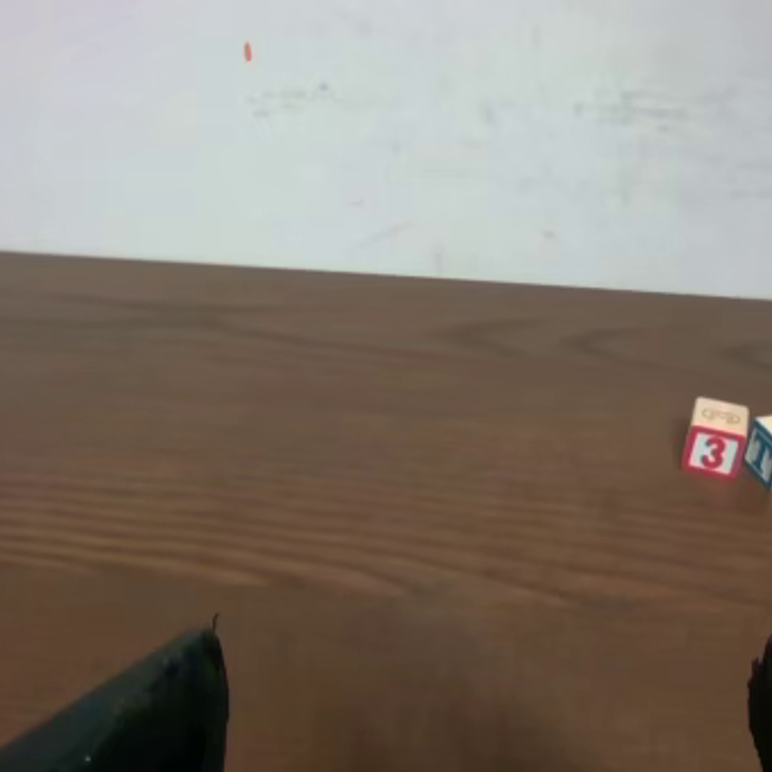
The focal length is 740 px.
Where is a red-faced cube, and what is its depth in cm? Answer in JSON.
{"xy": [721, 419], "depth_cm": 39.8}
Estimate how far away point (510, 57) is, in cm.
51.6
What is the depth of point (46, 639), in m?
0.294
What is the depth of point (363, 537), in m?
0.353
